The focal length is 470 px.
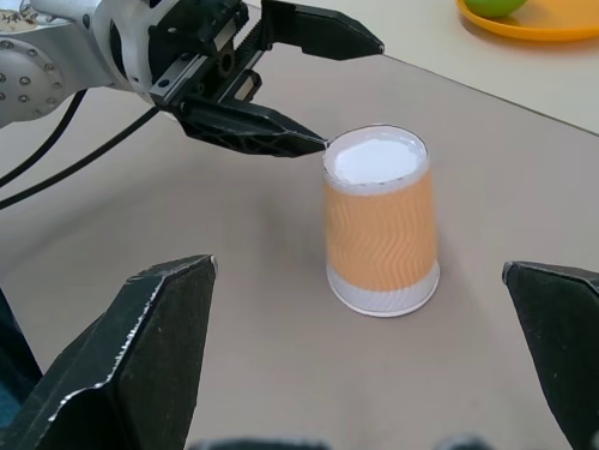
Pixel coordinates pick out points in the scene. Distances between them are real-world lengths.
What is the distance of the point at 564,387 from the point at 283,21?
261mm

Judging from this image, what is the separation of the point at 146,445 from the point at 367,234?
7.05 inches

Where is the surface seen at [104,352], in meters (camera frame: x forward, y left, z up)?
(0.062, 0.025, -0.017)

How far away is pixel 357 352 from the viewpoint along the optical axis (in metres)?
0.25

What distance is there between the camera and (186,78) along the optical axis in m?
0.24

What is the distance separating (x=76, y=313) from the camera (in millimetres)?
298

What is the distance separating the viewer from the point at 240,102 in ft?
0.79

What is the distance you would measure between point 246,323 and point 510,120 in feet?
0.90

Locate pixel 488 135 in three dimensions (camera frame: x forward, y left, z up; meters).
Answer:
(0.374, -0.151, 0.072)

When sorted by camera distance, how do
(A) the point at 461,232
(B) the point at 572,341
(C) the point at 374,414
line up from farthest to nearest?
(A) the point at 461,232
(C) the point at 374,414
(B) the point at 572,341

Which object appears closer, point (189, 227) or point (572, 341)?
point (572, 341)

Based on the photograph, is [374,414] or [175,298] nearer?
[175,298]

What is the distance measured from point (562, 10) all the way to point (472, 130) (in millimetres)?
237

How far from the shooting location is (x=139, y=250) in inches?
13.06

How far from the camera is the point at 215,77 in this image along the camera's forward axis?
0.842 ft

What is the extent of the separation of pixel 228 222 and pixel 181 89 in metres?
0.12

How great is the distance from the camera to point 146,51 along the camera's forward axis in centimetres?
25.3

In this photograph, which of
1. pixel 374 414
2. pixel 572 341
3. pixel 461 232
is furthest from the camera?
pixel 461 232

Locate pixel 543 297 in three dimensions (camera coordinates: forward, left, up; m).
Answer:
(0.086, -0.046, -0.014)

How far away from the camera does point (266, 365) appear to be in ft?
0.82

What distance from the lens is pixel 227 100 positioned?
24.3 cm

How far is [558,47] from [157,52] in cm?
39.8
